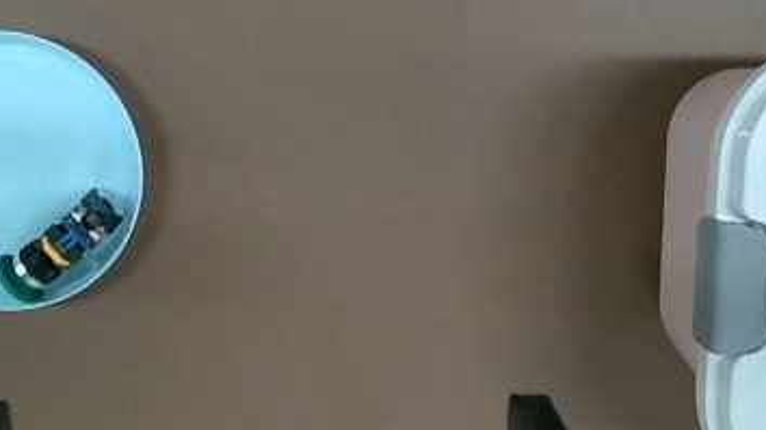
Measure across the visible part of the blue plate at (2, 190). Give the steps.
Physical size ~ 18.4 cm
Edge pixels: (2, 31), (2, 310)
Size in the image = 310 - 31 = 279 px
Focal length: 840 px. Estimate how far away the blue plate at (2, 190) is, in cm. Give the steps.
Depth = focal length * physical size / size in the image = 840 * 18.4 / 279 = 55.4 cm
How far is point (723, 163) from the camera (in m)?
0.40
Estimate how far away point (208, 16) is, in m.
0.55
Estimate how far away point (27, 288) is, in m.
0.54
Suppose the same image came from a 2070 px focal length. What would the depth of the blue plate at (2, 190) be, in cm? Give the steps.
Depth = focal length * physical size / size in the image = 2070 * 18.4 / 279 = 136.5 cm
